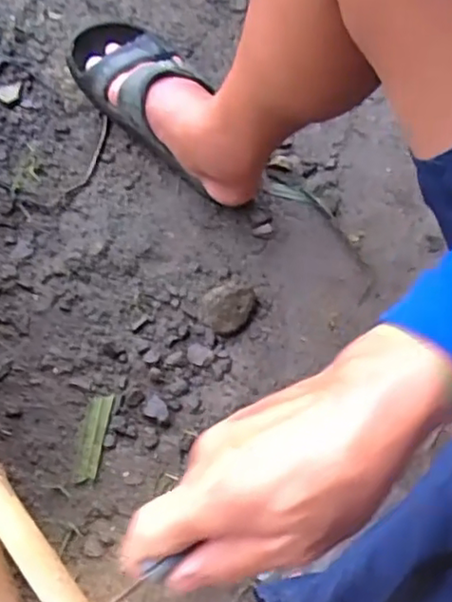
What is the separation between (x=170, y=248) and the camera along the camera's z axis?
76.9 centimetres

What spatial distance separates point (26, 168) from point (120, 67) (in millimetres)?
164

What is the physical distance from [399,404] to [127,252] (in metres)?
0.53

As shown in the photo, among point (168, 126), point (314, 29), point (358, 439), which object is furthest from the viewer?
point (168, 126)

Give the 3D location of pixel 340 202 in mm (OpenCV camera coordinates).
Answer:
(139, -119, 779)

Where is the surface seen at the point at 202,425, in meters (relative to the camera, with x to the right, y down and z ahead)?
(-0.026, 0.142, 0.728)

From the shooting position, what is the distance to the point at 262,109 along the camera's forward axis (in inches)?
22.48

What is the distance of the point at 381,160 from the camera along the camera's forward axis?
796 millimetres

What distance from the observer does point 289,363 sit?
74.0 centimetres

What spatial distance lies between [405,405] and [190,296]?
1.618ft

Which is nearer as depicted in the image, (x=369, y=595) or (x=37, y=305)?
(x=369, y=595)

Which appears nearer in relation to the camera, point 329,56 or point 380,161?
point 329,56

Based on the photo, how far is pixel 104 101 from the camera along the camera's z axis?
2.476 ft

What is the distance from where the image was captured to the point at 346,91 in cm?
50.7

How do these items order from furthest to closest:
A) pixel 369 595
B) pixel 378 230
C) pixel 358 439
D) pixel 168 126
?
pixel 378 230, pixel 168 126, pixel 369 595, pixel 358 439

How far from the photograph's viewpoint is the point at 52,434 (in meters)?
0.72

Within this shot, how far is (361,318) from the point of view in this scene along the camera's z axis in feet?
2.46

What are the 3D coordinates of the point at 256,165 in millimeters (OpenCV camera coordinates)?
(32, -139, 663)

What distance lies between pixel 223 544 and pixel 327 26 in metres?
0.34

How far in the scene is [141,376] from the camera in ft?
2.43

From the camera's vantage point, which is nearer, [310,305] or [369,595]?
[369,595]

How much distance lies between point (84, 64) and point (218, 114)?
0.758 feet

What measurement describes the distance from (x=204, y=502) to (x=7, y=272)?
548 millimetres
